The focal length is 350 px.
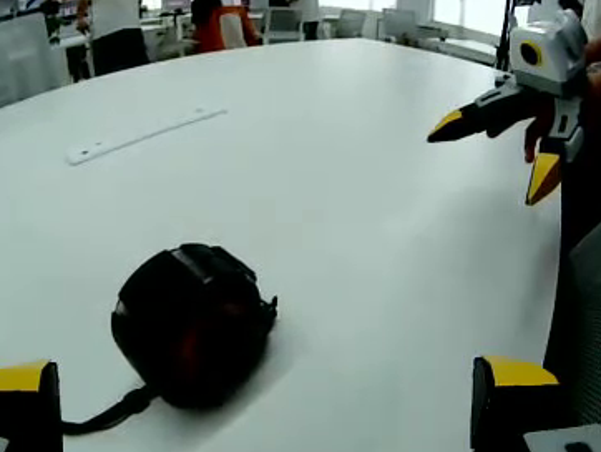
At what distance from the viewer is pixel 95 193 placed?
0.368 m

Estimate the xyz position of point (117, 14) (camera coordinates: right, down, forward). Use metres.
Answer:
(-1.252, -1.420, 1.836)

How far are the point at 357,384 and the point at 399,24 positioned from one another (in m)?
4.065

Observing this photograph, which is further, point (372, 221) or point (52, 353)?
point (372, 221)

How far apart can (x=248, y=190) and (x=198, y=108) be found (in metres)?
0.311

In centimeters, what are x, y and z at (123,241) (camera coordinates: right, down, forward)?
(-16.8, 1.8, 30.6)

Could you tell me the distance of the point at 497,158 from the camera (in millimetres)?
502

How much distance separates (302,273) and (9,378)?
0.776 feet

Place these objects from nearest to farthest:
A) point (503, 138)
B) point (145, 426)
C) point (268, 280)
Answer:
point (145, 426) → point (268, 280) → point (503, 138)

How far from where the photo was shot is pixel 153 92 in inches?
28.16

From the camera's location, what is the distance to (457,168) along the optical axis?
1.520ft

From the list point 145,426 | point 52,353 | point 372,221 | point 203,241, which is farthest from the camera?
point 372,221

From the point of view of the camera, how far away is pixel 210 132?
525 mm

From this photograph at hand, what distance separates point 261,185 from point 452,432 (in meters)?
0.317

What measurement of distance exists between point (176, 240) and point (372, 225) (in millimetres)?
191

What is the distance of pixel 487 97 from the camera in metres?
0.310

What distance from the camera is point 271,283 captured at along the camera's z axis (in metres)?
0.280

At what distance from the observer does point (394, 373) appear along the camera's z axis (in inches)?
8.54

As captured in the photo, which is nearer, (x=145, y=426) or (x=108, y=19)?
(x=145, y=426)

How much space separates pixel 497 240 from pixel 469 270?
0.068 meters

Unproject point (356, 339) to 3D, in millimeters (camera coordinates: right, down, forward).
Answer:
(40, 81, 239)

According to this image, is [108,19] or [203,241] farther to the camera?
[108,19]

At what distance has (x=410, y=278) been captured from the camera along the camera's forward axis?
29.0 cm
